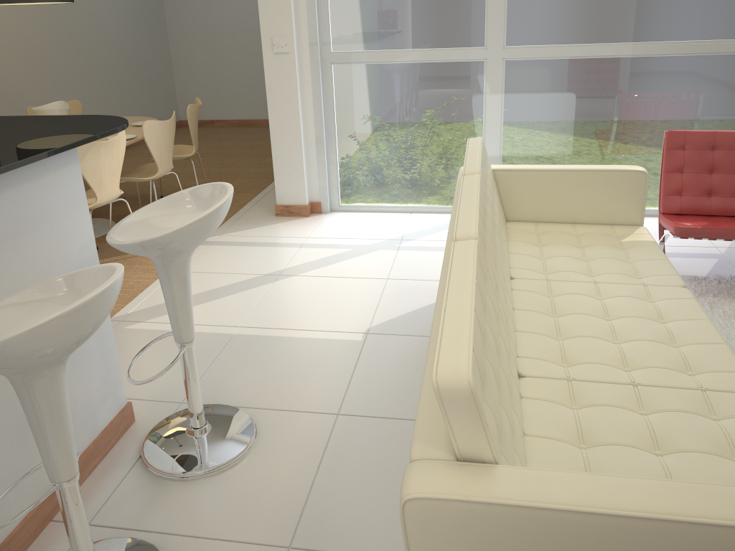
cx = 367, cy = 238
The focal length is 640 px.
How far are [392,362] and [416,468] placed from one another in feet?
5.82

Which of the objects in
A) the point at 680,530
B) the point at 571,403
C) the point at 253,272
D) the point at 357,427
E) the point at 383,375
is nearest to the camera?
the point at 680,530

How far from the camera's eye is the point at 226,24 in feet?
29.4

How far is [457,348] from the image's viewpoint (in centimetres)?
130

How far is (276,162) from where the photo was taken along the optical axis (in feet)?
16.6

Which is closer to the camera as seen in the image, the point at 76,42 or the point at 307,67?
the point at 307,67

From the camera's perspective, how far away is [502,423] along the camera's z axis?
4.68 ft

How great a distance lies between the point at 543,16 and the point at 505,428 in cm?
377

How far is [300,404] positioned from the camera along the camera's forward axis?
8.92ft

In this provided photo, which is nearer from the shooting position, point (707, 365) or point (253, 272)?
point (707, 365)

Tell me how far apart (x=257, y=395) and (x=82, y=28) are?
239 inches

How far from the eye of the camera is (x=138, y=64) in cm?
842

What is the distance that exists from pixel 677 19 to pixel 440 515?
427 cm

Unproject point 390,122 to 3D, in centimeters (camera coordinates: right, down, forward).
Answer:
(18, -90, 496)

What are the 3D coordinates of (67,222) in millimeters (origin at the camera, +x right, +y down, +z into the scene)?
(-1043, -53, 2211)

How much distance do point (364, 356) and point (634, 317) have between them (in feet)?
4.10

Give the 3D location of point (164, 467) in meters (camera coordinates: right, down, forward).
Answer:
(-0.75, 0.84, 2.33)

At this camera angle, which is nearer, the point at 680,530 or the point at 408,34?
the point at 680,530

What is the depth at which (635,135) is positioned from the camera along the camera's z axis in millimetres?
4675

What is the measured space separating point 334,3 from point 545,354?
3.44m

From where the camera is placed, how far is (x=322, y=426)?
8.43 ft

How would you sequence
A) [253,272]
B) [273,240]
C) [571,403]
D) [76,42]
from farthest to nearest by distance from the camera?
[76,42]
[273,240]
[253,272]
[571,403]

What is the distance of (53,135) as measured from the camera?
2211mm
